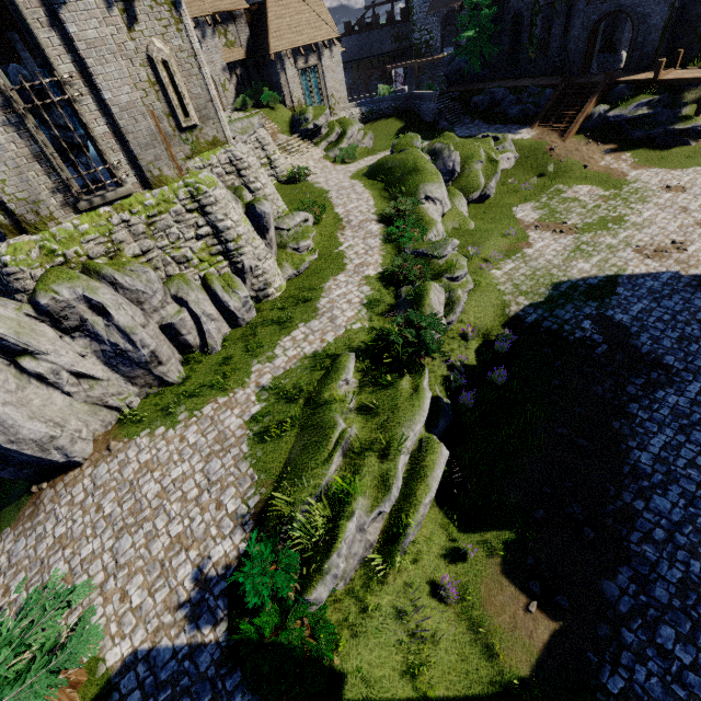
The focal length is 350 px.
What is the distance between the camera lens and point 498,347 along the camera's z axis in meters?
13.8

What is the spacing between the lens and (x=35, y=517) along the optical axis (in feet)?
34.8

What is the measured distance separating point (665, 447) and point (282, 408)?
1126cm

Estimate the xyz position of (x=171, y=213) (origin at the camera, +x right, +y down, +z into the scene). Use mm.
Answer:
(-6371, -4890, 12469)

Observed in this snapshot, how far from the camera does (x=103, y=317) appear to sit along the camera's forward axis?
430 inches

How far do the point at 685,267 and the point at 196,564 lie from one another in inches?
840

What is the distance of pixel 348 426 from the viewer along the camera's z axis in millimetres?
9555

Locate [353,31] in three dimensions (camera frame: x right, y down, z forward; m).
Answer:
(0.39, -45.03, 49.44)

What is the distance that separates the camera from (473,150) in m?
24.2

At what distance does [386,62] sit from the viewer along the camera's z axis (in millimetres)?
50969

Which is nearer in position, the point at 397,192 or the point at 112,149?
the point at 112,149

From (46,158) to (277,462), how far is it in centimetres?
1121

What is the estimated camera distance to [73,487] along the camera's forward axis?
10.7 metres

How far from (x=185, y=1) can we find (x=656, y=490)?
1568 inches

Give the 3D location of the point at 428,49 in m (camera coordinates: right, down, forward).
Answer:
(10.79, -41.44, 48.31)

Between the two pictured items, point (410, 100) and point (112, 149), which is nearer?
point (112, 149)

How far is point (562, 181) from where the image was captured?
23.5 metres

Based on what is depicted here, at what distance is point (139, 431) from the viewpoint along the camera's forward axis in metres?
11.3

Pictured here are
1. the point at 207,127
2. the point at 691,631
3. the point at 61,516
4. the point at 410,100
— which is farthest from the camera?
the point at 410,100

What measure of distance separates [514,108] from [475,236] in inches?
697

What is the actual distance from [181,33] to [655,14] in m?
31.1

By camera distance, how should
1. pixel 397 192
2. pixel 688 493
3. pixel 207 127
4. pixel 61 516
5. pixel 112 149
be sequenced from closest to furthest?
pixel 688 493
pixel 61 516
pixel 112 149
pixel 207 127
pixel 397 192

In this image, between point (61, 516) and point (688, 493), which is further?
point (61, 516)
